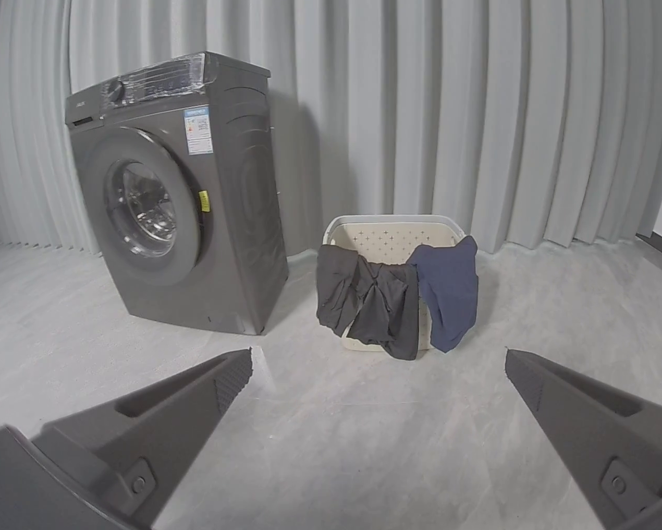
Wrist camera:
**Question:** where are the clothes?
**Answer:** the clothes are hanging over the front edge of the basket.

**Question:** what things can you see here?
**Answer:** there's a washing machine, a laundry basket, some clothes, a long curtain and two gripper fingers.

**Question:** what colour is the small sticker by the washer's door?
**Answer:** the small sticker by the door is yellow.

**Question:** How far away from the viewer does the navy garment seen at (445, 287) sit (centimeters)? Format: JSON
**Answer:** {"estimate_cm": 58.7}

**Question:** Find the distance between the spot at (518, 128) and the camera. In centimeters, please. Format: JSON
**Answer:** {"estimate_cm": 88.8}

